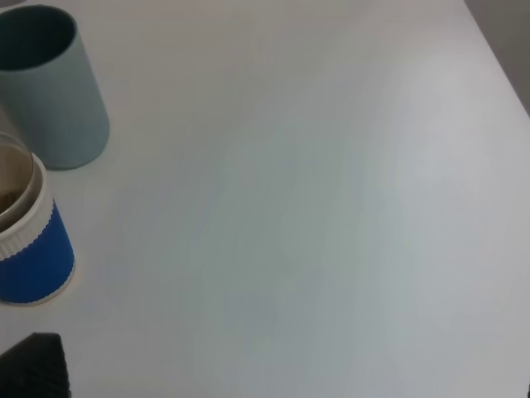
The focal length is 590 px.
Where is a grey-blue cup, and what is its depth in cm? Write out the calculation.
Position in the image: (43, 86)
Edges: (0, 104), (91, 71)
Size in the image = sqrt((91 - 0)^2 + (104 - 71)^2) = 97 px
Actual size ≈ 6.4 cm
Depth = focal length * actual size / size in the image = 590 * 6.4 / 97 = 38.9 cm
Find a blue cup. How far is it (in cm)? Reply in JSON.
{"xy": [12, 244], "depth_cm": 32.5}
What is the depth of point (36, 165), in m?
0.345
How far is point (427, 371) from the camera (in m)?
0.348
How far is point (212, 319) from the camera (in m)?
0.373
